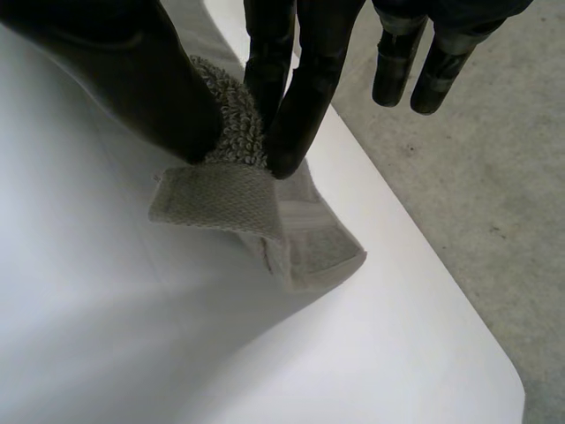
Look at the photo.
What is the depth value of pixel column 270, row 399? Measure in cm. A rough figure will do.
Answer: 25 cm or so.
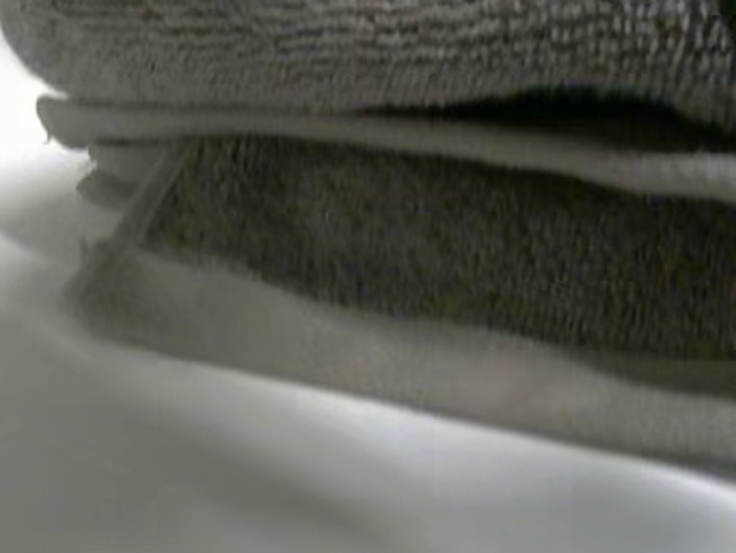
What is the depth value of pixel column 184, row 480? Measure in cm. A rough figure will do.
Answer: 14 cm or so.
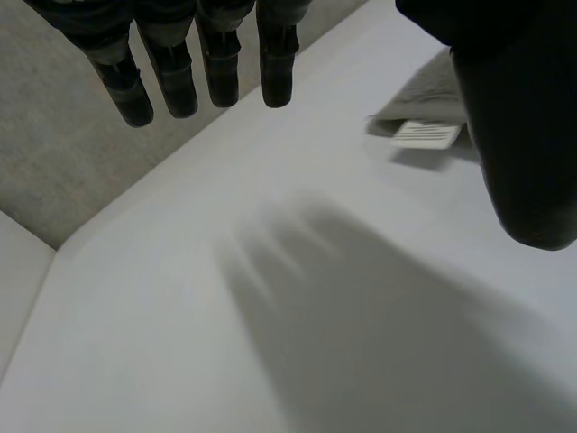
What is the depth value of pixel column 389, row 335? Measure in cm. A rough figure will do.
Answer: 15 cm or so.
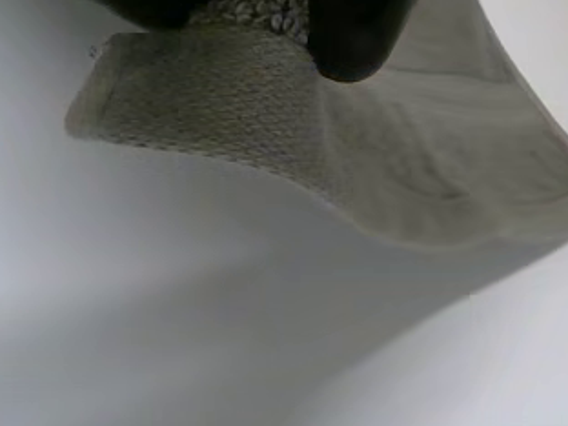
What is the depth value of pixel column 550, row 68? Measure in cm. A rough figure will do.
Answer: 49 cm or so.
